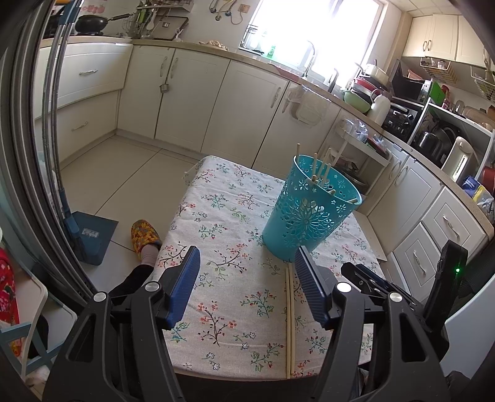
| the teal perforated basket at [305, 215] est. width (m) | 0.104 |
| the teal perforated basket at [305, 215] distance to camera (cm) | 26.3 |
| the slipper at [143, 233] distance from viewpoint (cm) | 63.3 |
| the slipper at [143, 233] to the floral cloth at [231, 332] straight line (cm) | 57.3 |
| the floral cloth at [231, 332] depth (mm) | 194 |
